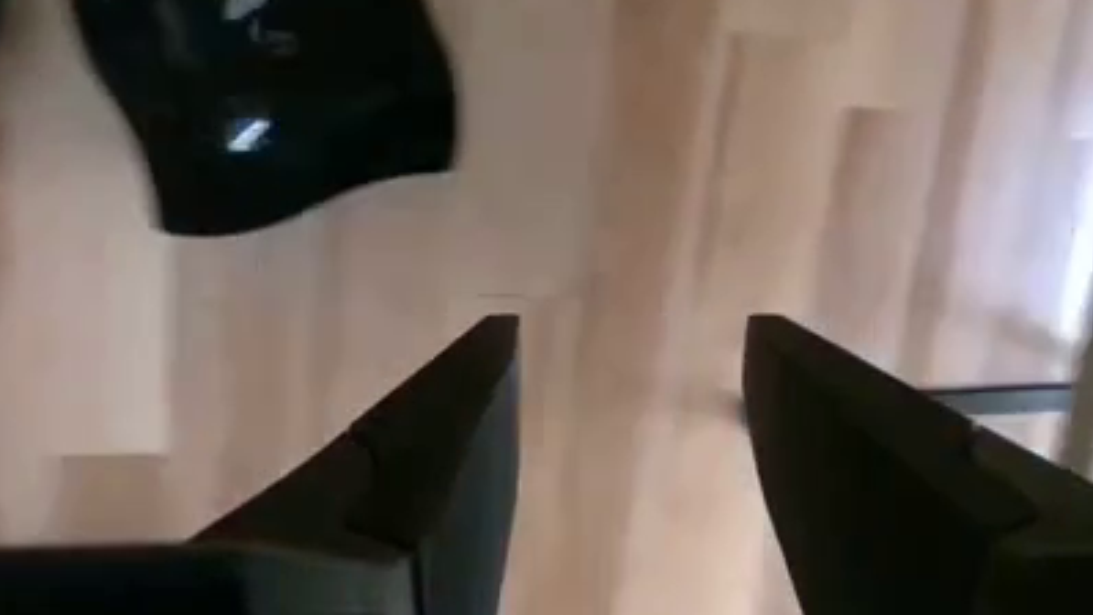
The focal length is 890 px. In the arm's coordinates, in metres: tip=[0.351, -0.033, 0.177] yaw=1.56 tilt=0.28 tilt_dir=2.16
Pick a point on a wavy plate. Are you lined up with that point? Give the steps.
Wavy plate: pixel (273, 28)
Going straight down, the gripper lands at: (455, 141)
Error right in the image: about -0.052 m
Error up in the image: about 0.035 m
Image right, in the arm's axes = (cos(yaw), sin(yaw)) = (cos(1.56), sin(1.56)) = (0.011, 1.000)
Image up, in the arm's axes = (-sin(yaw), cos(yaw)) = (-1.000, 0.011)
Move = error right * image right + error up * image up = -0.052 * (0.011, 1.000) + 0.035 * (-1.000, 0.011) = (-0.036, -0.052) m
New position = tip + move = (0.351, -0.033) + (-0.036, -0.052) = (0.315, -0.085) m
Length of the move = sqrt((-0.036)^2 + (-0.052)^2) = 0.063 m
Lined up (within 0.02 m)? 0.063 >= 0.02, so no
